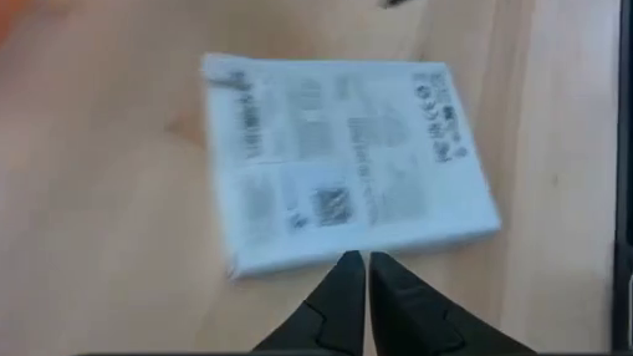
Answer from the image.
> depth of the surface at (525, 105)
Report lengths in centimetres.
Looks like 21.9 cm.
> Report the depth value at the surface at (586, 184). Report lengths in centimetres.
Depth: 21.3 cm.
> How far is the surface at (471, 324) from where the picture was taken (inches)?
2.5 in or so.
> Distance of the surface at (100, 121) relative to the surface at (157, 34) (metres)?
I'd say 0.047 m.
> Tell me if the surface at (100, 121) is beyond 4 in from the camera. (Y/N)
Y
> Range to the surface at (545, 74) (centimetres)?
Approximately 23.2 cm.
